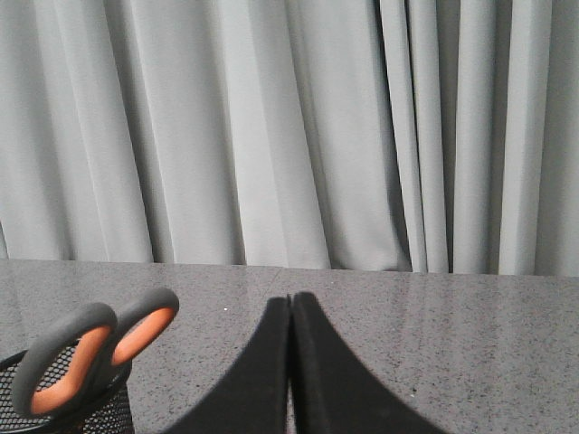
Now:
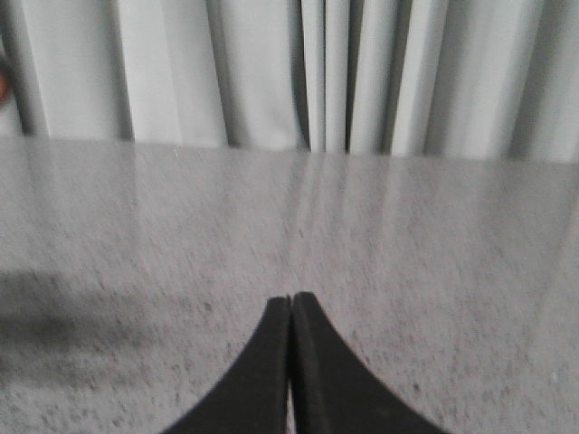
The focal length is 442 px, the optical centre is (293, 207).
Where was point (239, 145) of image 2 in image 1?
[341, 266]
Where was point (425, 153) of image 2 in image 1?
[537, 272]
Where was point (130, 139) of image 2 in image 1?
[241, 264]
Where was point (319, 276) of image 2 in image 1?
out of view
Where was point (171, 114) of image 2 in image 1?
[279, 243]
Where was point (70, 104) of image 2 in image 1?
[193, 238]
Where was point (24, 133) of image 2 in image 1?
[154, 262]
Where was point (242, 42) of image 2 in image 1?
[341, 176]
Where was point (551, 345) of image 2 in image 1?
out of view
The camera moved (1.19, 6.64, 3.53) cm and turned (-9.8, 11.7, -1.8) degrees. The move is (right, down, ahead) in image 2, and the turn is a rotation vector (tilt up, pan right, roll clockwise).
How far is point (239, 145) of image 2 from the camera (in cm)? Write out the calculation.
In image 1: (341, 266)
Lens distortion: small
With the camera's turn undone = (341, 266) rotated by (9.8, -11.7, 1.8) degrees = (250, 190)
Disparity in y = 190 - 145 = 45 px
Pixels from centre = 190 - 207 = -17 px
Depth = (focal length · move down - pixels from centre · move ahead) / disparity = (442 · 6.64 - (-17) · 3.53) / 45 = (2934.88 - (-60.01)) / 45 = 2994.89 / 45 = 66.6 cm
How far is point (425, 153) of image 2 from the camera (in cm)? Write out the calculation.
In image 1: (537, 272)
Lens distortion: small
With the camera's turn undone = (537, 272) rotated by (9.8, -11.7, 1.8) degrees = (427, 199)
Disparity in y = 199 - 153 = 46 px
Pixels from centre = 199 - 207 = -8 px
Depth = (focal length · move down - pixels from centre · move ahead) / disparity = (442 · 6.64 - (-8) · 3.53) / 46 = (2934.88 - (-28.24)) / 46 = 2963.12 / 46 = 64.4 cm
